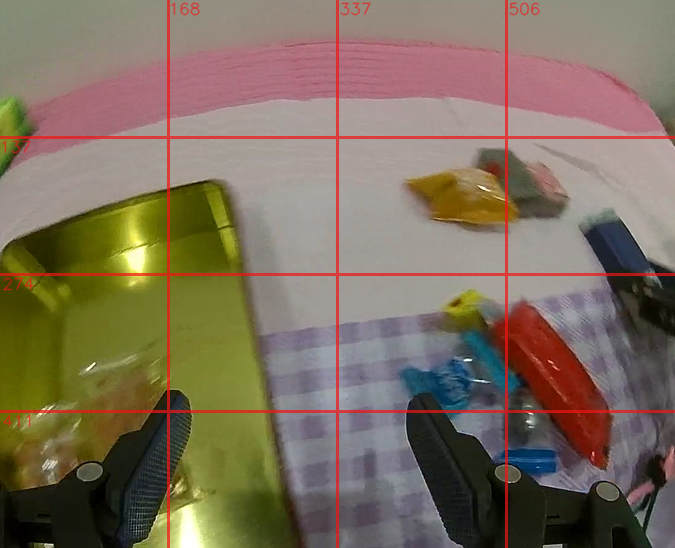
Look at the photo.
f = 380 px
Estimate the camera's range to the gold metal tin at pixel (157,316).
0.215 metres

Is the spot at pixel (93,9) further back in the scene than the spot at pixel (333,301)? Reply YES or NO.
YES

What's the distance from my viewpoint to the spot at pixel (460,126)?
0.339 metres

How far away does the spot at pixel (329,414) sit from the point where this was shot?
0.191 metres

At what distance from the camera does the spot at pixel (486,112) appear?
0.359 metres

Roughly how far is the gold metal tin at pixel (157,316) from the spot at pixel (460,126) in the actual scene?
0.315 metres

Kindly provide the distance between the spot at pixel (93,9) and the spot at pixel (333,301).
0.451 metres

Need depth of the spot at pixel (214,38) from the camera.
0.391 metres

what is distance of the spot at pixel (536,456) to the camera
0.170 metres

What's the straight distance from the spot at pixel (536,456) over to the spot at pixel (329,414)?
0.120 metres

